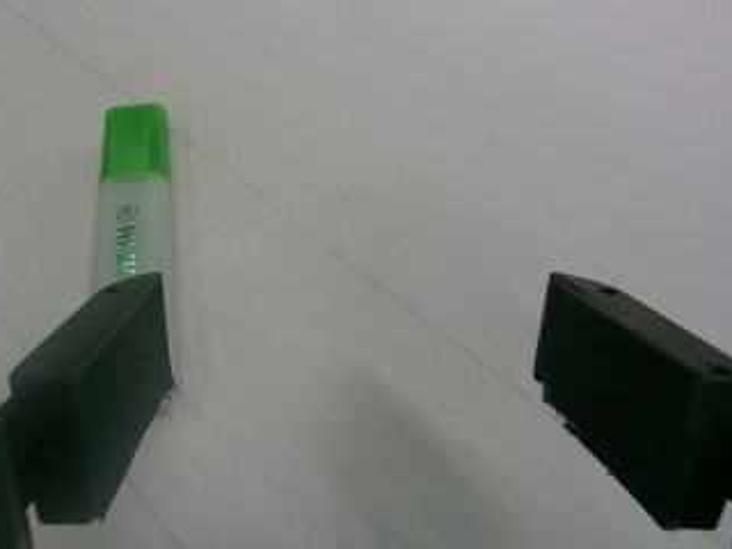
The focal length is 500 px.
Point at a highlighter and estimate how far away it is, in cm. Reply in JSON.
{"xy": [129, 195], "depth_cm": 16.8}
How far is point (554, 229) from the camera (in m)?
0.181
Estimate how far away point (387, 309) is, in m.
0.163
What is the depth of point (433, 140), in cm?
20.5
